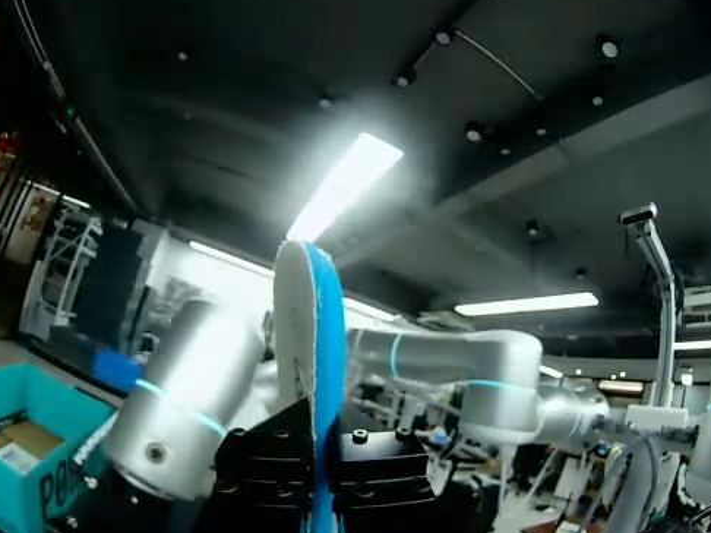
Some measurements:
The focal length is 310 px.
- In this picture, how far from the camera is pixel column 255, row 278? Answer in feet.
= 15.5
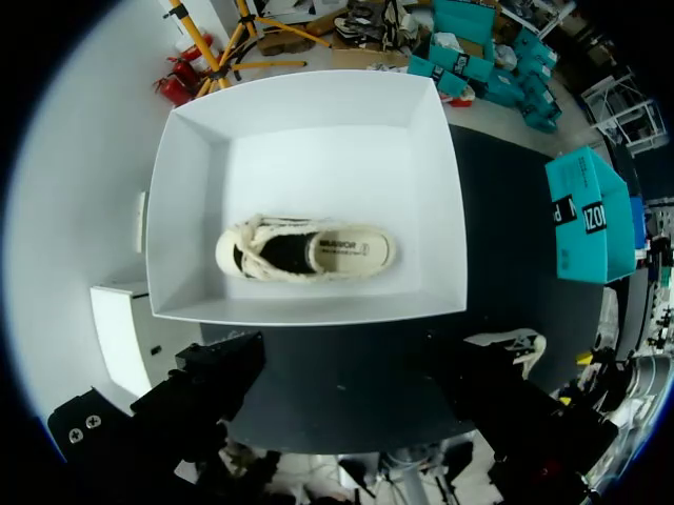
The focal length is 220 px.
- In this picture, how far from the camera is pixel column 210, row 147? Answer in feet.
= 1.1
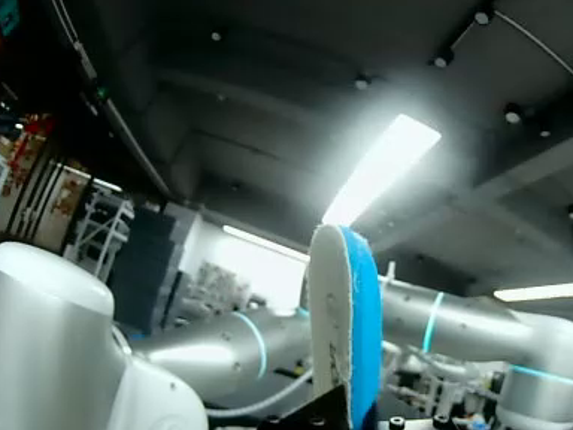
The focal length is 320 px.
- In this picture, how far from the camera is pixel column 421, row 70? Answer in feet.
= 6.4
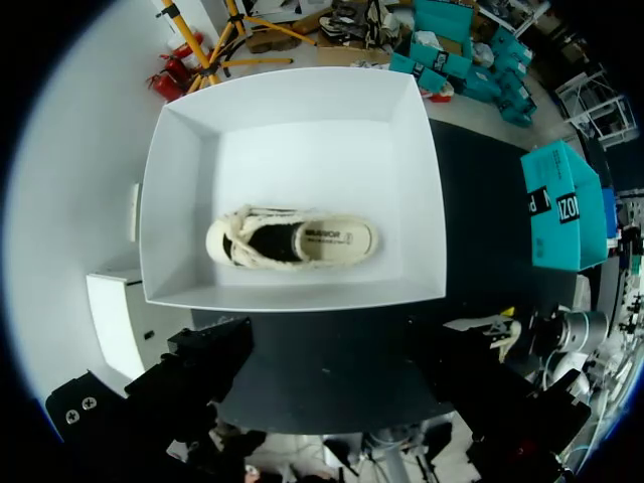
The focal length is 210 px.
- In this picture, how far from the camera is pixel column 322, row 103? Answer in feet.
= 0.9
